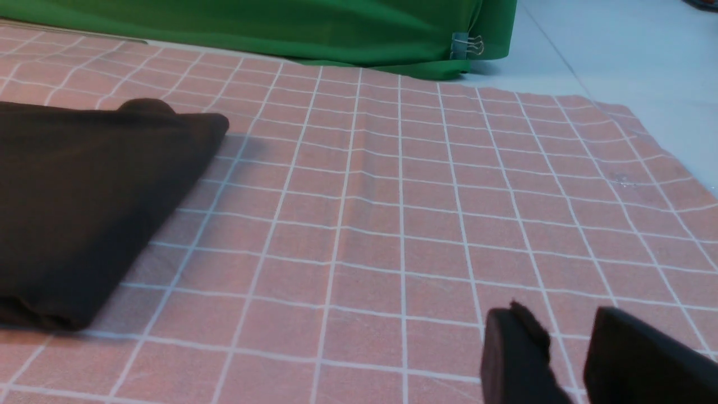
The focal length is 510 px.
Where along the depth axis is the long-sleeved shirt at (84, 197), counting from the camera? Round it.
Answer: The long-sleeved shirt at (84, 197) sits about 13 inches away.
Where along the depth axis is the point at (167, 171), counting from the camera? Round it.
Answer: The point at (167, 171) sits about 15 inches away.
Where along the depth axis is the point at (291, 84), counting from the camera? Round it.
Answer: The point at (291, 84) sits about 23 inches away.
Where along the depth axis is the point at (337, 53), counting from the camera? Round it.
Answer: The point at (337, 53) sits about 25 inches away.
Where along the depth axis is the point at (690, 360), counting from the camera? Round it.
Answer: The point at (690, 360) sits about 3 inches away.
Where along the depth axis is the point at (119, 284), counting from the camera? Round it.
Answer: The point at (119, 284) sits about 12 inches away.
